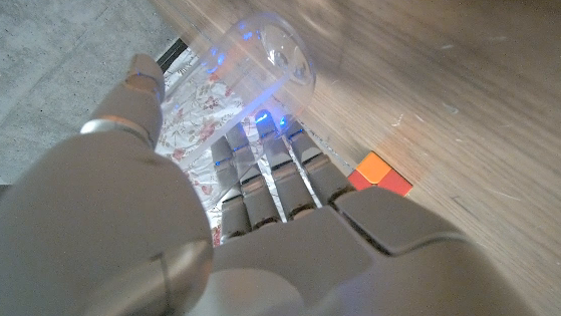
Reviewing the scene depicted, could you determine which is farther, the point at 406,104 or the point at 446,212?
the point at 446,212

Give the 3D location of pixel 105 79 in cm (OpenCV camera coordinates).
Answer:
(-61.9, -25.4, 75.7)

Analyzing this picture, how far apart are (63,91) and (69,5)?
0.252 metres

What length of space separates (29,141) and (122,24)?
0.500 metres

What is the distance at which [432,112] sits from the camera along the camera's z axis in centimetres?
14.5

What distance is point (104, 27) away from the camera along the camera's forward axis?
66.8 centimetres

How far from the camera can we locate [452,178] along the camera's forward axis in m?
0.174

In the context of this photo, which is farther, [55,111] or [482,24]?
[55,111]

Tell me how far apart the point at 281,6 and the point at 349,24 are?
67 mm

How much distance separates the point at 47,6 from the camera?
558 mm

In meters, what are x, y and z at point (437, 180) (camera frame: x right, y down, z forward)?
(0.123, 0.017, 0.190)

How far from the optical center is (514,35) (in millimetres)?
90

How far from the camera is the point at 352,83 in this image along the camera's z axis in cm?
18.5

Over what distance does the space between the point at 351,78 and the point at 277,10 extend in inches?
3.15

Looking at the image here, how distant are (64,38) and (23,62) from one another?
0.410ft

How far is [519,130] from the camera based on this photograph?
0.113 metres

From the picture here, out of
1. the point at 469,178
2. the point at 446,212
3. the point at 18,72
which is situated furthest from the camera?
the point at 18,72

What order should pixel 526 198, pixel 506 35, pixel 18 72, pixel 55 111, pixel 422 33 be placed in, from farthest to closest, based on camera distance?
pixel 55 111 → pixel 18 72 → pixel 526 198 → pixel 422 33 → pixel 506 35

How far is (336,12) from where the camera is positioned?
0.474ft

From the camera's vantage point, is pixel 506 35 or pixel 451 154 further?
pixel 451 154

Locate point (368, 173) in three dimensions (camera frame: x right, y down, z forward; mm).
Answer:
(89, 15, 239)

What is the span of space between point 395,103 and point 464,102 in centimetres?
4.2

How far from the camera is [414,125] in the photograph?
16.5 centimetres
